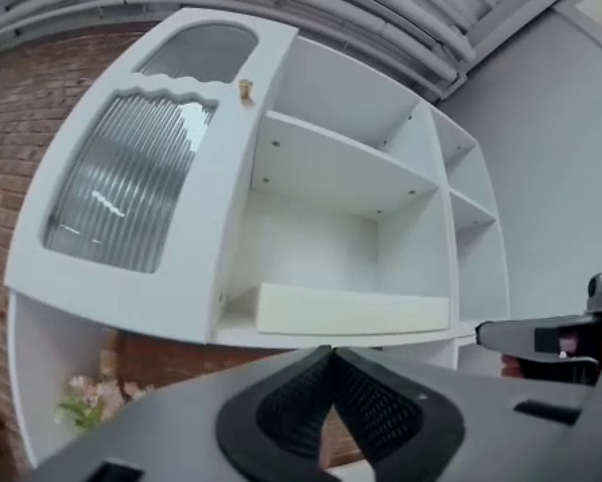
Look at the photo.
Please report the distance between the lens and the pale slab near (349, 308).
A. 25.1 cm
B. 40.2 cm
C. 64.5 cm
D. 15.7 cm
A
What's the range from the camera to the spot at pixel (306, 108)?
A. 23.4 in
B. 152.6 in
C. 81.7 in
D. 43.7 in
A
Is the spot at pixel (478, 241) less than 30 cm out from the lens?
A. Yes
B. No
B
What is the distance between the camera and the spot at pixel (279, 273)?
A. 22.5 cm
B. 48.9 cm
B
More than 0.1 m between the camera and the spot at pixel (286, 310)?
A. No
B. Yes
B
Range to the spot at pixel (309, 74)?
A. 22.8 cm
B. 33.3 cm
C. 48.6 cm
C
